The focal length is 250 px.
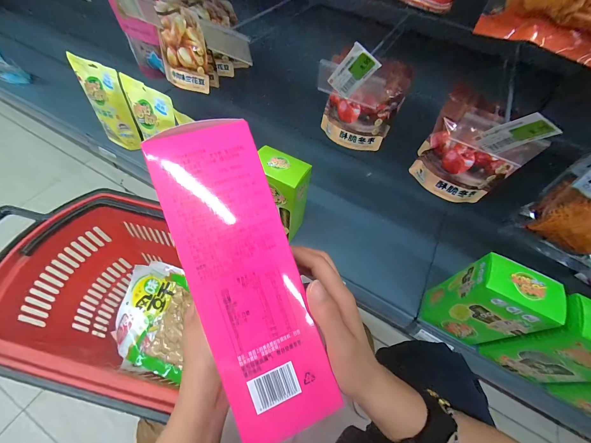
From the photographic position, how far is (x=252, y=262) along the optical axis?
0.631ft

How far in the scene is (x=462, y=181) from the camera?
0.451 m

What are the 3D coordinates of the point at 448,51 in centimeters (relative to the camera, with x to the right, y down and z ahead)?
(29.5, -32.8, 48.6)

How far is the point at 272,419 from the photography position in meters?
0.187

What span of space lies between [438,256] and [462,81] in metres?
0.432

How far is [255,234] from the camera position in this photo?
19.6 cm

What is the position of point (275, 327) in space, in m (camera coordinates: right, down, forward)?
(-0.015, 0.081, 0.193)

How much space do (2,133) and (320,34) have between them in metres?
1.477

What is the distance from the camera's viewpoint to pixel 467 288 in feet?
1.562

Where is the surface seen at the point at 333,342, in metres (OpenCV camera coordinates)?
(0.029, 0.093, 0.194)

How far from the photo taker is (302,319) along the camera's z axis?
0.650 feet

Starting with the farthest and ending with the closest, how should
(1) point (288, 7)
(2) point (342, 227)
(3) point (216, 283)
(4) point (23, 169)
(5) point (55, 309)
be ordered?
1. (4) point (23, 169)
2. (2) point (342, 227)
3. (1) point (288, 7)
4. (5) point (55, 309)
5. (3) point (216, 283)

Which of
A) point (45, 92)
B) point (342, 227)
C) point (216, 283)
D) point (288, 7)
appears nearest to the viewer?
point (216, 283)

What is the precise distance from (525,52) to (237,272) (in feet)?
1.613

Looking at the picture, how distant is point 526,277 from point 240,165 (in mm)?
516

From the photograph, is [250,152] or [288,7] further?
[288,7]

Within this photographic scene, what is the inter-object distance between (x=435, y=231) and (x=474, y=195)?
0.876ft

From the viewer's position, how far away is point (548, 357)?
46.5 centimetres

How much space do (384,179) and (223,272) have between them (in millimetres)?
698

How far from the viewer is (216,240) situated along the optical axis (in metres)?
0.189

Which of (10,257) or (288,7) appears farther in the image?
(288,7)

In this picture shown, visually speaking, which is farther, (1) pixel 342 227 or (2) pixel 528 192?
(1) pixel 342 227

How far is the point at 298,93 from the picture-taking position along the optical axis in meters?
0.718
